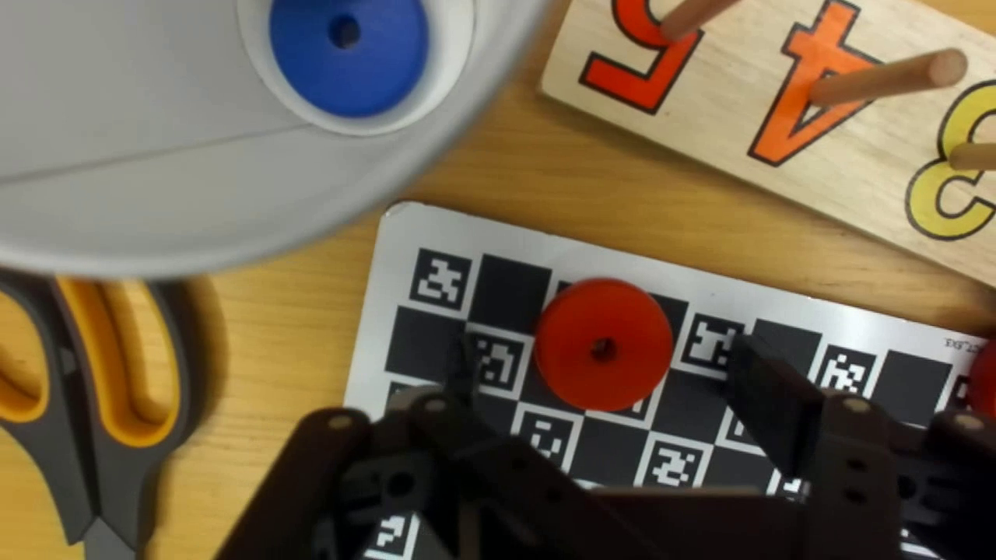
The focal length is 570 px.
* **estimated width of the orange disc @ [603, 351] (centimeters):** 4
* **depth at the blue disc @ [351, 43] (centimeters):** 14
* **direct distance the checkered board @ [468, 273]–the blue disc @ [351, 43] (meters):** 0.07
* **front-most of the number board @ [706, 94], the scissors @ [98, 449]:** number board
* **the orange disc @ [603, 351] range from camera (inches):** 6
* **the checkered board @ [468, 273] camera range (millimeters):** 161
